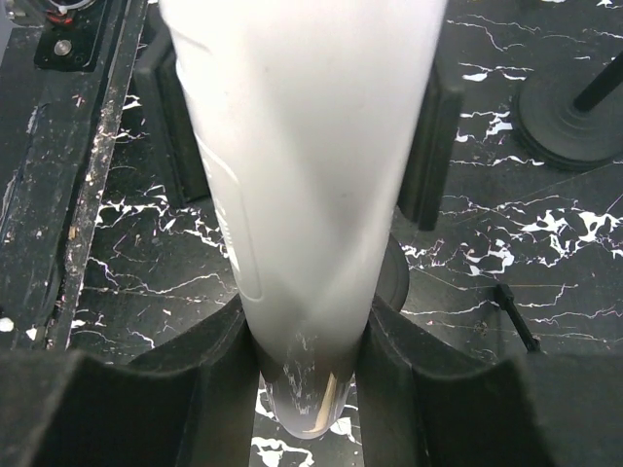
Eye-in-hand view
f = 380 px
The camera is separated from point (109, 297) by 35.4 centimetres.
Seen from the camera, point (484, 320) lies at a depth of 32.0 centimetres.
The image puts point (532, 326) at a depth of 31.5 centimetres.
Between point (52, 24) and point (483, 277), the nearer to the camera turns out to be point (483, 277).
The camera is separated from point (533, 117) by 34.6 centimetres.
